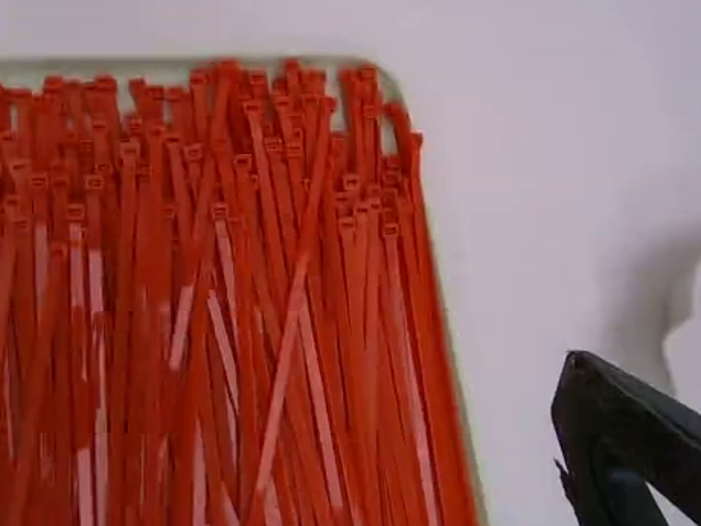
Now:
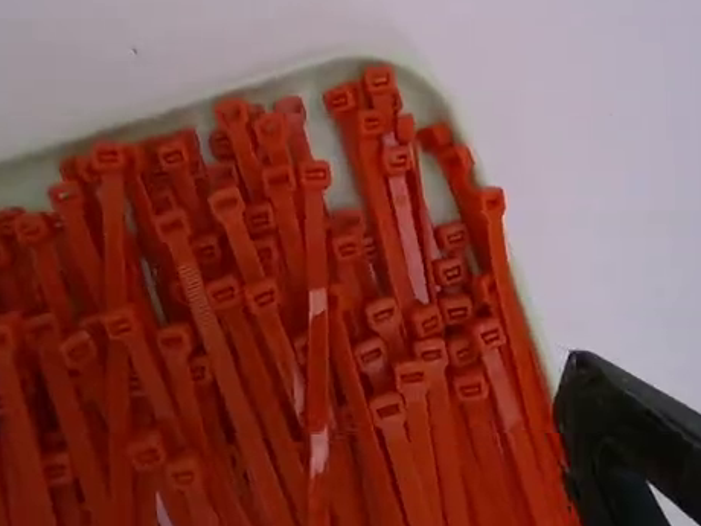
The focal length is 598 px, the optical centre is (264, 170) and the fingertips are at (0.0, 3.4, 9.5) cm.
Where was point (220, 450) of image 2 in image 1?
[255, 227]
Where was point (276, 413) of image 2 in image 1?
[288, 214]
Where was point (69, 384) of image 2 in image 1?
[182, 170]
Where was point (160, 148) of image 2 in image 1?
[250, 73]
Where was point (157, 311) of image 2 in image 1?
[236, 146]
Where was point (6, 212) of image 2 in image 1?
[155, 86]
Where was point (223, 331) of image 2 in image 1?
[268, 164]
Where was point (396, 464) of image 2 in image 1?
[346, 255]
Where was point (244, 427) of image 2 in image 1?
[270, 218]
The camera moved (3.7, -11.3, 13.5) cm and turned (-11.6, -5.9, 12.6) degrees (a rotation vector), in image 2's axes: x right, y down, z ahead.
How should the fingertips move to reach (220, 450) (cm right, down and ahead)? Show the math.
Same point in image 1: (255, 227)
Lens distortion: small
Without the rotation = (255, 227) rotated by (11.6, 5.9, -12.6) degrees = (316, 100)
Disparity in y = 100 - 450 = -350 px
Pixels from centre = 100 - 170 = -70 px
Depth = (focal length × move down - pixels from centre × move ahead) / disparity = (598 × (-11.3) - (-70) × 13.5) / (-350) = (-6757.4 - (-945)) / (-350) = -5812.4 / (-350) = 16.6 cm
Right of the camera = (x - centre x) × depth / focal length = (220 - 264) × 16.6 / 598 = -1.2 cm
Down from the camera = (y - centre y) × depth / focal length = (450 - 170) × 16.6 / 598 = 7.8 cm
From the fingertips = (right, down, depth) - fingertips = (-1.2, 7.8, 16.6) - (0.0, 3.4, 9.5) = (-1.2, 4.4, 7.1) cm
Between the fingers? no
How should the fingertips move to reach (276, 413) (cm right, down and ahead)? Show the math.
Same point in image 1: (288, 214)
Lens distortion: small
Without the rotation = (288, 214) rotated by (11.6, 5.9, -12.6) degrees = (346, 80)
Disparity in y = 80 - 413 = -333 px
Pixels from centre = 80 - 170 = -90 px
Depth = (focal length × move down - pixels from centre × move ahead) / disparity = (598 × (-11.3) - (-90) × 13.5) / (-333) = (-6757.4 - (-1215)) / (-333) = -5542.4 / (-333) = 16.6 cm
Right of the camera = (x - centre x) × depth / focal length = (276 - 264) × 16.6 / 598 = 0.3 cm
Down from the camera = (y - centre y) × depth / focal length = (413 - 170) × 16.6 / 598 = 6.7 cm
From the fingertips = (right, down, depth) - fingertips = (0.3, 6.7, 16.6) - (0.0, 3.4, 9.5) = (0.3, 3.3, 7.1) cm
Between the fingers? no
